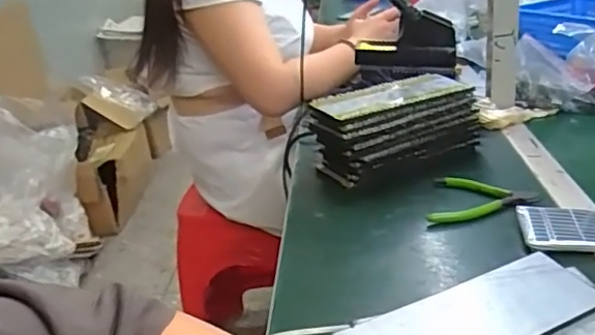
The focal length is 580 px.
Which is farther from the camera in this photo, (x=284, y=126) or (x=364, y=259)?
(x=284, y=126)

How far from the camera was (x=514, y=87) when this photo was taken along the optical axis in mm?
860

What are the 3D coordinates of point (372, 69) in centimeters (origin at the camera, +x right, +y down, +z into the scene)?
(11.3, -14.1, 83.9)

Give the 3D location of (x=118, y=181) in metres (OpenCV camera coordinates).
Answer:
(-0.559, 0.051, 2.085)

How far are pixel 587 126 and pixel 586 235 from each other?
1.349 ft

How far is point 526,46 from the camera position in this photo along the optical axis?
2.820ft

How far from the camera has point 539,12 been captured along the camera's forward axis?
1.127 metres

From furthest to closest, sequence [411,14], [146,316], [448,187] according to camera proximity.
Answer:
[411,14]
[448,187]
[146,316]

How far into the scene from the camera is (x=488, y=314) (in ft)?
1.354

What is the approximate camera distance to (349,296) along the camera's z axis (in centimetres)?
51.3

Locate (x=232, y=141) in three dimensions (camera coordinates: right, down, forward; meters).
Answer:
(-0.111, -0.048, 1.157)

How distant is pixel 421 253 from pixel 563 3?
91.3cm

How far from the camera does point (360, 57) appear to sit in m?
0.846

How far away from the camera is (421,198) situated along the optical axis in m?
0.647

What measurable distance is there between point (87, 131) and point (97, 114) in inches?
3.75

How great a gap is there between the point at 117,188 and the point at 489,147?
158.9cm

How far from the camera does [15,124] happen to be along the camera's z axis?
5.742 ft

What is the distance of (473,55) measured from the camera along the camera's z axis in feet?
3.699

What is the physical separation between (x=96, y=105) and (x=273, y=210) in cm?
140.0

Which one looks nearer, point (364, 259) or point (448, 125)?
point (364, 259)

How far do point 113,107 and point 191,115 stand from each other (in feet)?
4.280

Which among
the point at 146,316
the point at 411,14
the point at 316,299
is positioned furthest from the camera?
the point at 411,14

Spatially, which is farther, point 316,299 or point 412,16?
point 412,16
